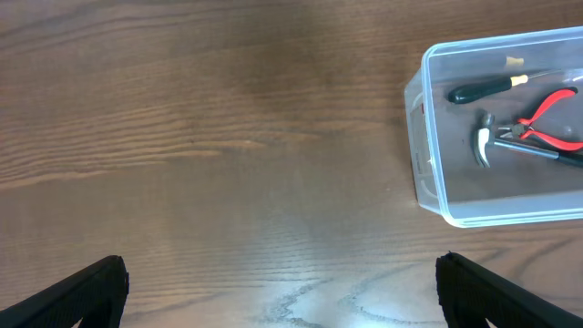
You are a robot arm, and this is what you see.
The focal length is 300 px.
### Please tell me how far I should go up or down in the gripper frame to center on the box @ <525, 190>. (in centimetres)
down by 12.6 centimeters

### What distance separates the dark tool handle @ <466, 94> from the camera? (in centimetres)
37.2 centimeters

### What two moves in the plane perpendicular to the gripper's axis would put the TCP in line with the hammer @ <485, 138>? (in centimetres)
right by 24.5 centimeters, then down by 6.2 centimeters

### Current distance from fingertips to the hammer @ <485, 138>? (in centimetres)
37.9 centimeters

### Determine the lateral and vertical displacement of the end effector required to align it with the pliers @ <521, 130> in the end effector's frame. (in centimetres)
right by 29.3 centimeters, then down by 5.4 centimeters

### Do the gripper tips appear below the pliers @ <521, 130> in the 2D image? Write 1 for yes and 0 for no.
1

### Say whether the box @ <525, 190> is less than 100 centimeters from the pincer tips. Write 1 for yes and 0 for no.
1

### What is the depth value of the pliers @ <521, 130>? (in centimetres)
37.7 centimeters

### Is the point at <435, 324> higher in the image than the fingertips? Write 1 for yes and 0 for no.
0

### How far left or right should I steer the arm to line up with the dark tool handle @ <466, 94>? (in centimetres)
right by 21.9 centimeters

